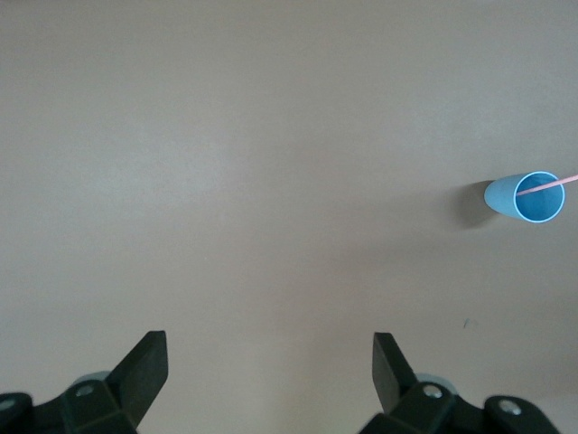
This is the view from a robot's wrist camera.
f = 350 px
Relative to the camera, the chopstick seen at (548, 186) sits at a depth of 531 millimeters.
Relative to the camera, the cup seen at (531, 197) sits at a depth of 596 millimeters.
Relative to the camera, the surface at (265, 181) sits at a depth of 620 millimeters.
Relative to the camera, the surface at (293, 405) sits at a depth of 670 millimeters.
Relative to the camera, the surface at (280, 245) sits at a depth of 634 millimeters.
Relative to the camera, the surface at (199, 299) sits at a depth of 644 millimeters.
